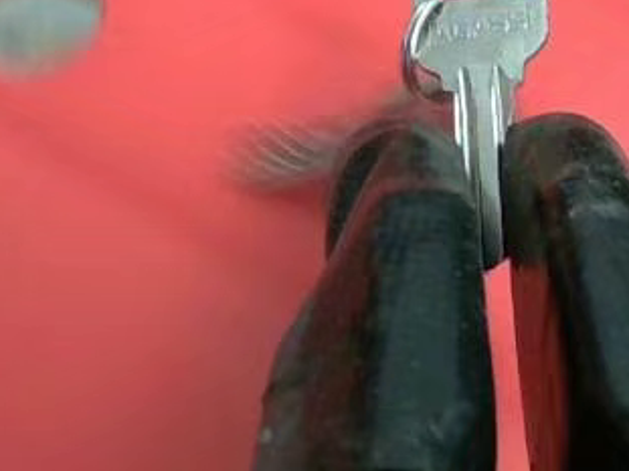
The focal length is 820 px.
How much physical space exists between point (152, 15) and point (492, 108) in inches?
2.85

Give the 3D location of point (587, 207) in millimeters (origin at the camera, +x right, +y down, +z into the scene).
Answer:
(23, -2, 68)

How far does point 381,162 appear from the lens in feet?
0.269

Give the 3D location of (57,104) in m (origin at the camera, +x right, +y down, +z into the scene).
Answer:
(-0.041, -0.022, 0.139)

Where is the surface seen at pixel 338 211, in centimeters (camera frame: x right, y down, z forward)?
(0.2, -0.3, 7.9)

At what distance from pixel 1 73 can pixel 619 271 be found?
117 millimetres

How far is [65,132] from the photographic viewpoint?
13.5 cm

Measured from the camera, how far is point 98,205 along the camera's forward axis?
128mm

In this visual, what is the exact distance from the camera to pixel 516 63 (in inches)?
4.08

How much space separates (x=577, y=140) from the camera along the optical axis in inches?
3.27

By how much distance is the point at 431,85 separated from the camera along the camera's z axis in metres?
0.107

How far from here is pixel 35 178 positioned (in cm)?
13.0

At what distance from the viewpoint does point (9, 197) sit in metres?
0.129

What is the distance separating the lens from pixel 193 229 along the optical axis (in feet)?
0.433
